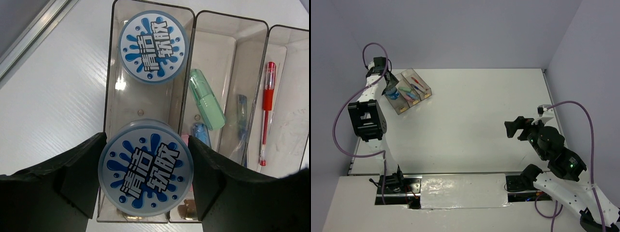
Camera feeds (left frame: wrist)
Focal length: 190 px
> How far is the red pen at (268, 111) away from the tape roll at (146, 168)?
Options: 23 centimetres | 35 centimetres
23 centimetres
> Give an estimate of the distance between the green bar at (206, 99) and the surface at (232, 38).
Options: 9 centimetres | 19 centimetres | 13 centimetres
9 centimetres
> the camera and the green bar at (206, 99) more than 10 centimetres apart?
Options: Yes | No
Yes
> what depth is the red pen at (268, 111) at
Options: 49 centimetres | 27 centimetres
27 centimetres
